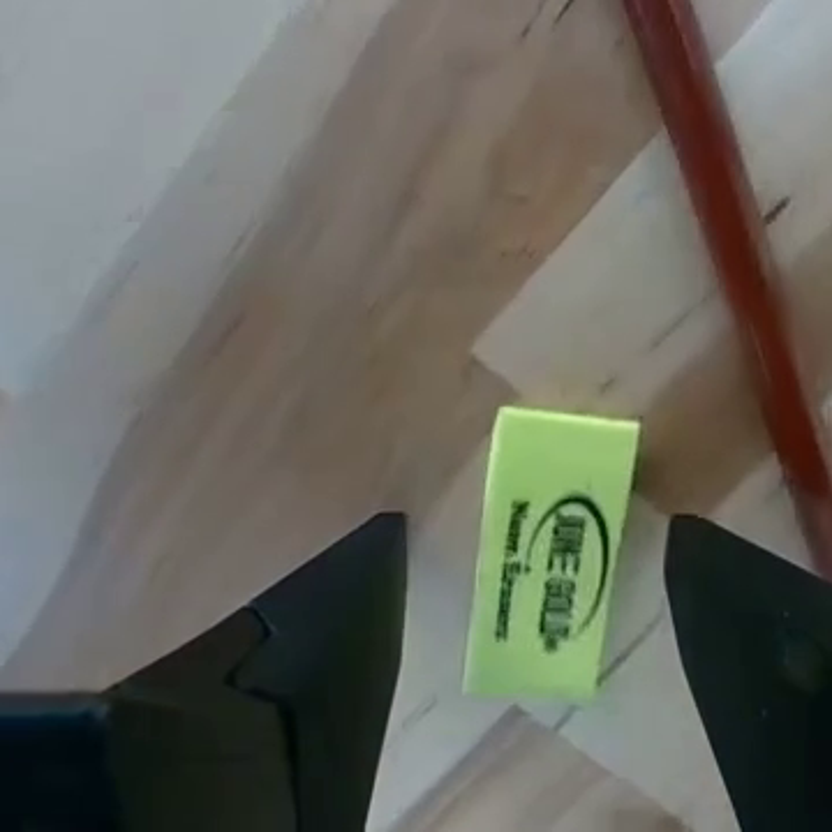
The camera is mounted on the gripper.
- How far should the hand move laterally to line up with the red-brown pencil @ [740, 301] in mm?
- To be in line with the red-brown pencil @ [740, 301], the fingertips should slide 26 mm right.
- How much should the hand move up or down, in its own frame, to line up with the red-brown pencil @ [740, 301] in mm?
- The gripper's vertical error to the red-brown pencil @ [740, 301], expressed in its own frame, is 36 mm up.
- How far is the yellow-green eraser @ [551, 555] from the end effector fingertips in mm?
- The yellow-green eraser @ [551, 555] is located 2 mm from the end effector's fingertips.
- How far must you still advance to be level with the red-brown pencil @ [740, 301] in mm?
- The remaining forward travel before the fingers are even with the red-brown pencil @ [740, 301] is 6 mm.
